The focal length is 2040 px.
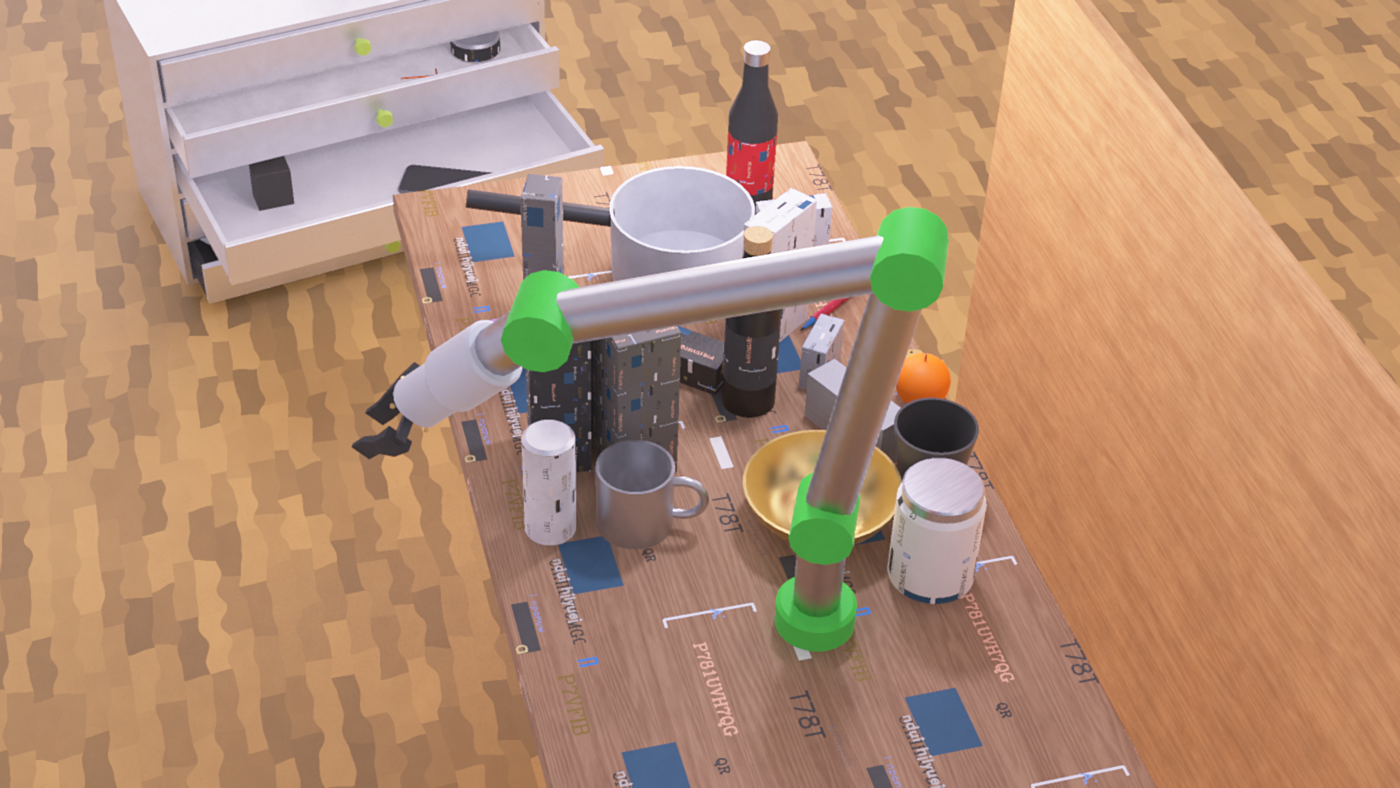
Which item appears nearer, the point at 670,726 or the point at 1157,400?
the point at 670,726

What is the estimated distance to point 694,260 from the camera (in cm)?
233.4

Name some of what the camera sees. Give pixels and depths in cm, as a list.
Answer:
- pot (658,220): 249.2 cm
- cup (933,432): 217.7 cm

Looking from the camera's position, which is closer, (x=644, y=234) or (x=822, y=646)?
(x=822, y=646)

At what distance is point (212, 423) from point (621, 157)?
971 mm

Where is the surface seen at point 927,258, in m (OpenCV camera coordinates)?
(0.187, -0.111, 1.676)

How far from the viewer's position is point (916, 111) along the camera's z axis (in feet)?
12.79

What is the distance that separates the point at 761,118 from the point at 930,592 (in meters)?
0.68

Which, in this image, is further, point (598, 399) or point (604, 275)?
point (604, 275)

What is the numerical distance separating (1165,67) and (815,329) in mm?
2017

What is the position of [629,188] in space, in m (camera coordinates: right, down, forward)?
(-0.084, -0.245, 2.432)

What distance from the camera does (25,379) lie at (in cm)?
323.9

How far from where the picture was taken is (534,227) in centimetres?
225.3

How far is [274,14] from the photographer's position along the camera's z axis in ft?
10.62

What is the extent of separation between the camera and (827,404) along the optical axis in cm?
221.9

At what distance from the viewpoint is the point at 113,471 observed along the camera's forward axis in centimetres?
308.8

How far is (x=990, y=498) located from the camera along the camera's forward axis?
7.128ft

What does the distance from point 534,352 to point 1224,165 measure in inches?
92.57
